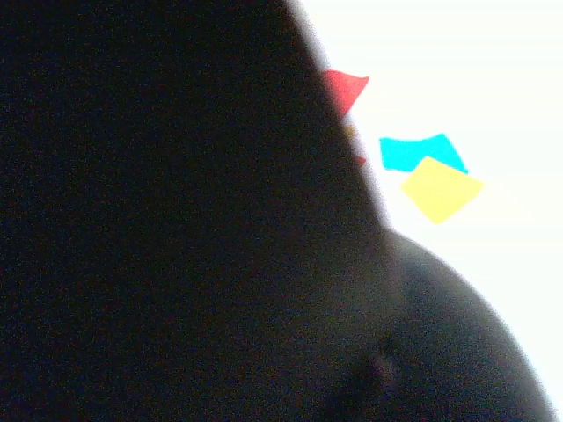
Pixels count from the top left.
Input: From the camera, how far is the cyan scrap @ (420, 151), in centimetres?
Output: 31 cm
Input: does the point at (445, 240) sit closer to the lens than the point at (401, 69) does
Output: Yes
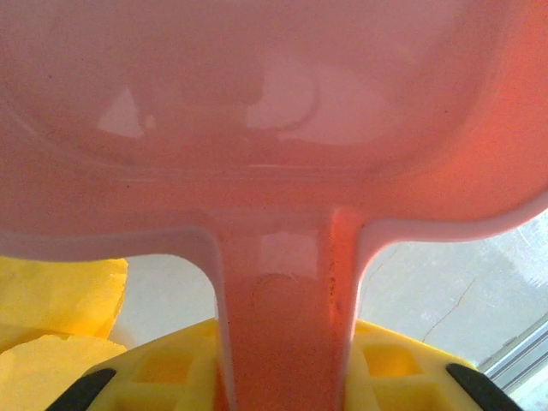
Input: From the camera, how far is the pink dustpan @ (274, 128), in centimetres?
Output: 9 cm
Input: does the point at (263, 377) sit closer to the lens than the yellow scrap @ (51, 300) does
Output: Yes
